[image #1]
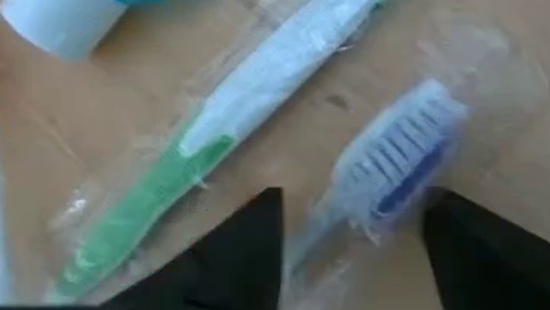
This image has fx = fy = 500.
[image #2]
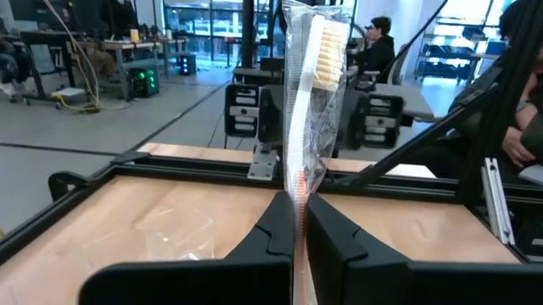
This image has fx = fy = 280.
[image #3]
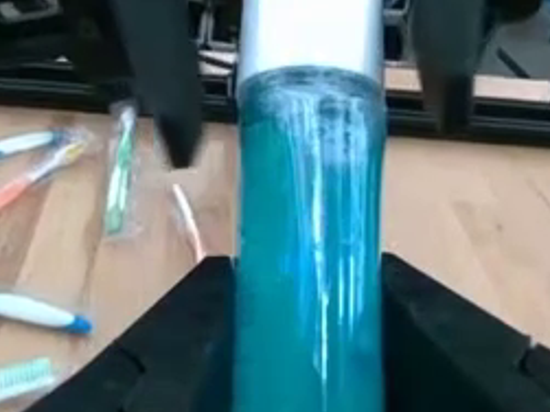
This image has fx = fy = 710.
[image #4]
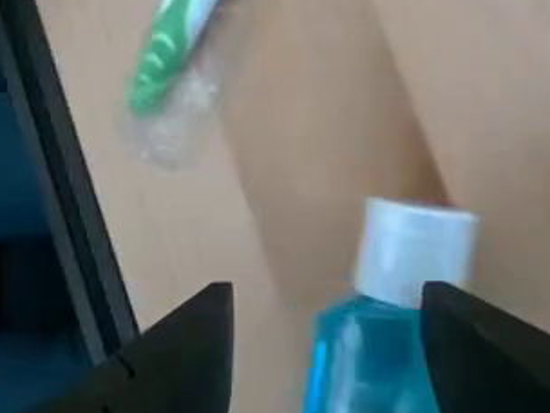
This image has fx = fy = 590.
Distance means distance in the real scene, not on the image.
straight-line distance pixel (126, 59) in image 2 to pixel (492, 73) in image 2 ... 5100 millimetres
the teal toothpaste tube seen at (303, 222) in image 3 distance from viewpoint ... 92 millimetres
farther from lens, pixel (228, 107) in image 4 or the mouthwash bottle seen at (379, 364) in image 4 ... pixel (228, 107) in image 4
